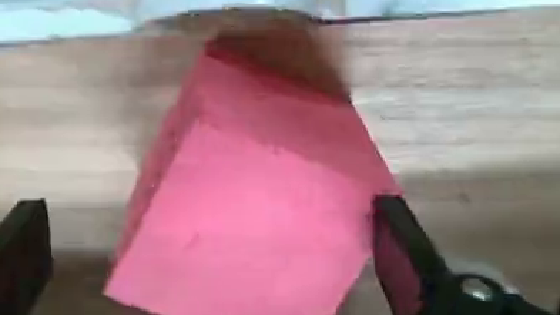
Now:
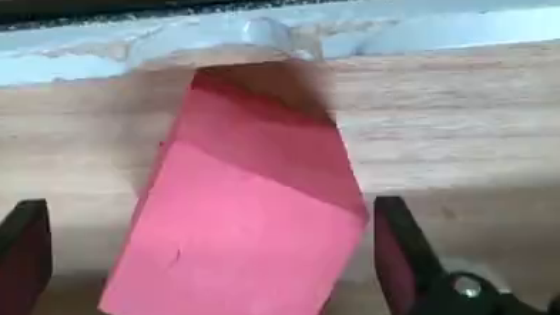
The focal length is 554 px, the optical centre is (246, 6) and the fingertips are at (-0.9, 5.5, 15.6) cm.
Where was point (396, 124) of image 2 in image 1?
[415, 103]
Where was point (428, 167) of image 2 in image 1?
[446, 149]
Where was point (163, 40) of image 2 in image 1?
out of view
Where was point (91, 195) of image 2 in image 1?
[93, 173]
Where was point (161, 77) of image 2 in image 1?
[169, 48]
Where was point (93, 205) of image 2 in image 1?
[94, 183]
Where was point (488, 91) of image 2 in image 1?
[511, 70]
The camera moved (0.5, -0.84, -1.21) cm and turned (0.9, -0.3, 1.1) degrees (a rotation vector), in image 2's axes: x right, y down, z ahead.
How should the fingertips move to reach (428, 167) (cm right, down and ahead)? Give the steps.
Match in image 1: (446, 149)
Lens distortion: small
Corrected for the turn = (446, 149) rotated by (-0.9, 0.3, -1.1) degrees = (453, 155)
Shift in x = 453 - 428 = 25 px
Pixels from centre = 453 - 246 = 207 px
Depth = (focal length · move right - pixels from centre · move ahead) / shift = (554 · 0.5 - 207 · (-1.21)) / 25 = (277 - (-250.47)) / 25 = 527.47 / 25 = 21.1 cm
Right of the camera = (x - centre x) · depth / focal length = (428 - 246) · 21.1 / 554 = 6.9 cm
Down from the camera = (y - centre y) · depth / focal length = (167 - 6) · 21.1 / 554 = 6.1 cm
From the fingertips = (right, down, depth) - fingertips = (6.9, 6.1, 21.1) - (-0.9, 5.5, 15.6) = (7.8, 0.6, 5.5) cm
Between the fingers? no
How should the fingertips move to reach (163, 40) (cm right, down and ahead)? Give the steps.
Match in image 1: out of view, so can't triangulate
Depth by eye ≈ 14.3 cm
Right of the camera = (x - centre x) · depth / focal length = (163 - 246) · 14.3 / 554 = -2.1 cm
Down from the camera = (y - centre y) · depth / focal length = (40 - 6) · 14.3 / 554 = 0.9 cm
From the fingertips = (right, down, depth) - fingertips = (-2.1, 0.9, 14.3) - (-0.9, 5.5, 15.6) = (-1.2, -4.6, -1.3) cm
Between the fingers? no
